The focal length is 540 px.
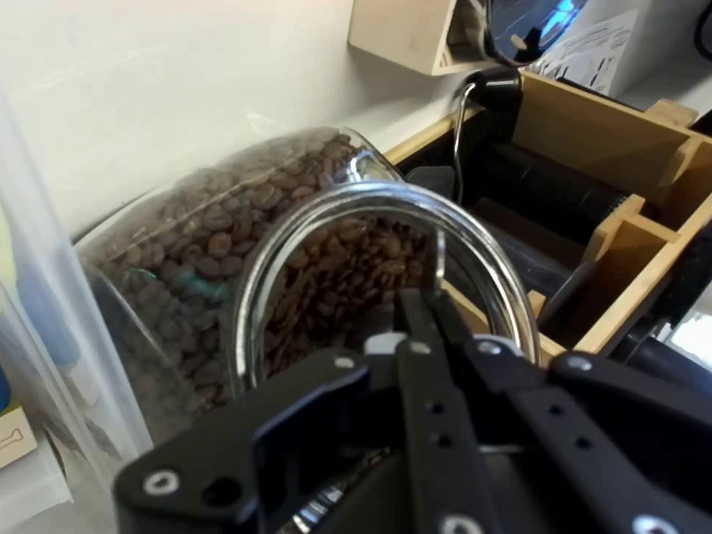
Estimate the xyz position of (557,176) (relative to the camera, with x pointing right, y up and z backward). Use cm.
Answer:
(16.1, 7.3, -44.8)

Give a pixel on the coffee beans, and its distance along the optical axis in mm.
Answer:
(324,289), 217 mm

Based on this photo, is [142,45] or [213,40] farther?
[213,40]

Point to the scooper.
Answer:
(439, 256)

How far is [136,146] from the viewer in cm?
24.5

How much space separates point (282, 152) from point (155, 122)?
66mm

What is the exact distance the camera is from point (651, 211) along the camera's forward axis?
0.439 m

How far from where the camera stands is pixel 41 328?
16.9cm

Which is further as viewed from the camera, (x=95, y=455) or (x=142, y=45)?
(x=95, y=455)

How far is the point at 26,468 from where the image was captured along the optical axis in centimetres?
24.3

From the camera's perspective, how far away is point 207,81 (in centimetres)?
25.5

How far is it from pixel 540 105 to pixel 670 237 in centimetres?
19.0

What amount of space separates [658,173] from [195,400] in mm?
404

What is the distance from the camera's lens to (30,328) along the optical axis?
0.176 m

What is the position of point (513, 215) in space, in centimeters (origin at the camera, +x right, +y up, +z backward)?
(13.5, 4.4, -47.8)

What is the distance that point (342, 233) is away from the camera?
0.213 m

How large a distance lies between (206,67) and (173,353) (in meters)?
0.143

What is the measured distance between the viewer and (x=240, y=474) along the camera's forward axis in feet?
0.286

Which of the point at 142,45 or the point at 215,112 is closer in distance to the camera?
the point at 142,45
